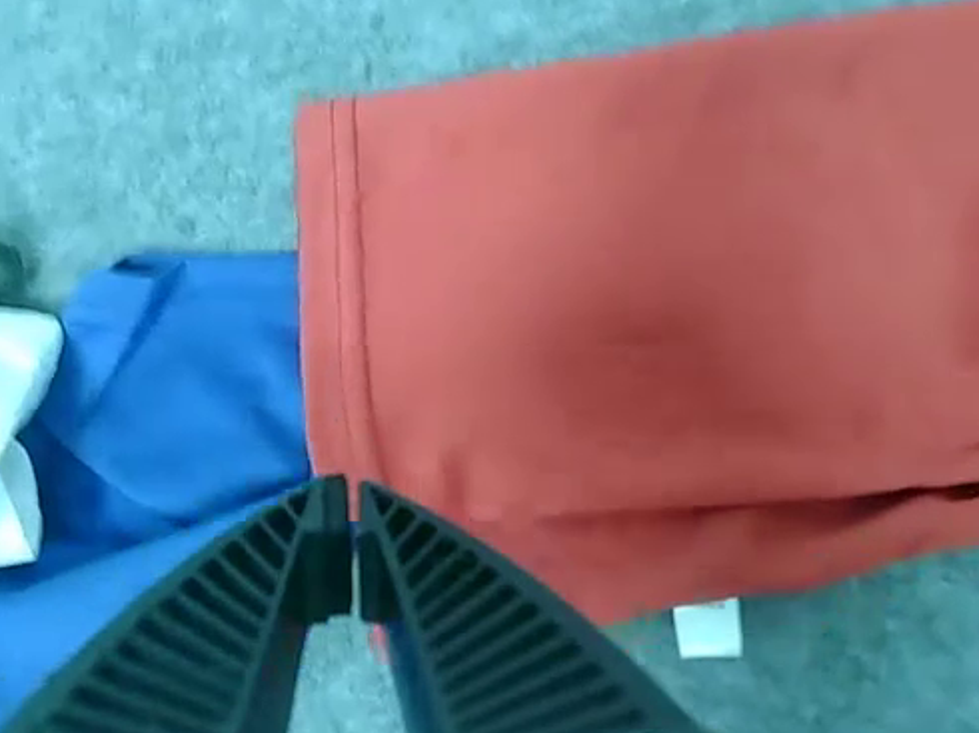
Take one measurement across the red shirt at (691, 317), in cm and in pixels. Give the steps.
True span ≈ 15.2 cm
Opposite edges: (651, 51), (734, 594)
Span in pixels = sqrt((734 - 651)^2 + (594 - 51)^2) = 549 px
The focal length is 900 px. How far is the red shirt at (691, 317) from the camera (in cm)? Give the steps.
Depth = focal length * true span / span in pixels = 900 * 15.2 / 549 = 24.9 cm
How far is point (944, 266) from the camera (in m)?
0.228
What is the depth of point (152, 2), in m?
0.310
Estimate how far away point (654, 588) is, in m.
0.220
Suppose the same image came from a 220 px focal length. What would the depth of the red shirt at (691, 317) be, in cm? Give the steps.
Depth = focal length * true span / span in pixels = 220 * 15.2 / 549 = 6.1 cm
